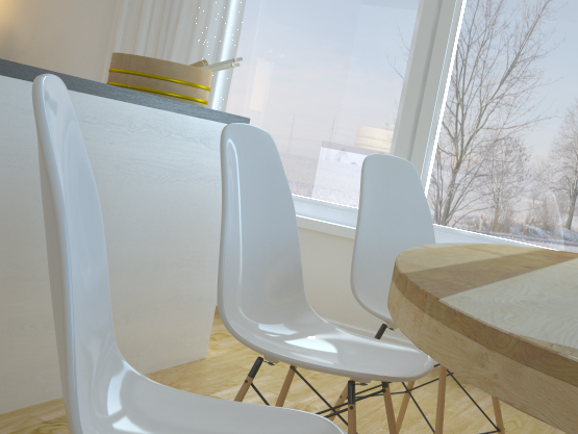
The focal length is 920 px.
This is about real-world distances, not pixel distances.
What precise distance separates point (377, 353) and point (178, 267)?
1.37m

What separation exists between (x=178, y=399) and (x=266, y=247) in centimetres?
75

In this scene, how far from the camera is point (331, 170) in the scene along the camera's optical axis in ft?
15.1

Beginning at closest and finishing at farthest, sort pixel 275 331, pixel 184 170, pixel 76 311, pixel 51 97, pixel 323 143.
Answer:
pixel 51 97 → pixel 76 311 → pixel 275 331 → pixel 184 170 → pixel 323 143

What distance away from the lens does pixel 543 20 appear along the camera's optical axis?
419 centimetres

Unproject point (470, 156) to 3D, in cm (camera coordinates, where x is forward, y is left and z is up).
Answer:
(433, -85, 28)

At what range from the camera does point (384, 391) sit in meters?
2.00

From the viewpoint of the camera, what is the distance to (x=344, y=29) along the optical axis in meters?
4.58

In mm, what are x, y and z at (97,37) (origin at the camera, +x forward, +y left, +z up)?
(5061, 1052, 983)

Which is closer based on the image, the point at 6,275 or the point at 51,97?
the point at 51,97

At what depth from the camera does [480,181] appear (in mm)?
4303

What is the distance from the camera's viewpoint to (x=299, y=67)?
4676mm

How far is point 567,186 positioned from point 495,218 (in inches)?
13.8

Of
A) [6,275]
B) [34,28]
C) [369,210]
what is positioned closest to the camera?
[6,275]

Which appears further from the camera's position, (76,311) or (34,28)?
(34,28)

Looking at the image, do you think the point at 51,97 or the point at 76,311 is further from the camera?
the point at 76,311

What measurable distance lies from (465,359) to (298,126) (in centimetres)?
375

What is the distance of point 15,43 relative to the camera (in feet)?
17.3

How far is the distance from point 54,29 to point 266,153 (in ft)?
11.3

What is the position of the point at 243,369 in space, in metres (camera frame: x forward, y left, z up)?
(3.53, 0.18, -0.59)

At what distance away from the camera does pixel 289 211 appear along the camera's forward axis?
2.15 meters

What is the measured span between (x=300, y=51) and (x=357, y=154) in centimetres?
61

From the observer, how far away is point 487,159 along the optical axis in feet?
14.1
